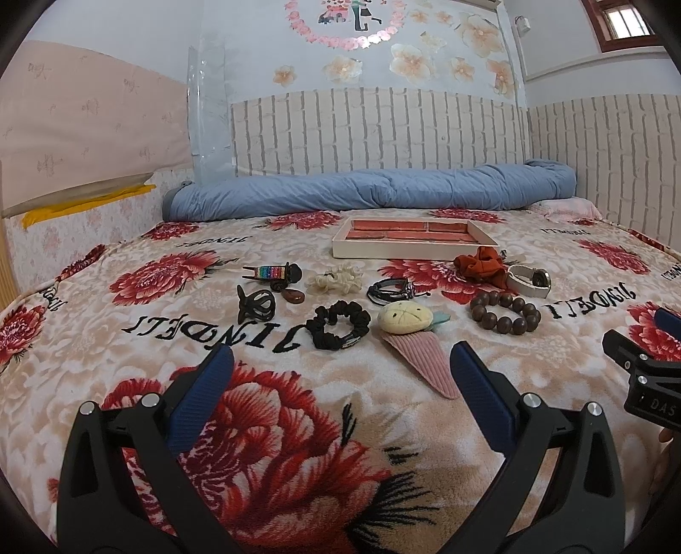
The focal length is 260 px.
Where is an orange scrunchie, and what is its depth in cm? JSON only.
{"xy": [485, 266], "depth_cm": 36.2}
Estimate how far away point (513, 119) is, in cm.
118.3
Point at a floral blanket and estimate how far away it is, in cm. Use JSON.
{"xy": [320, 451], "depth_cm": 14.3}
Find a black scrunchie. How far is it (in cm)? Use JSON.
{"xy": [324, 341], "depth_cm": 25.8}
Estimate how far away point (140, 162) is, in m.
0.79
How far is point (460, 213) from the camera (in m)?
0.89
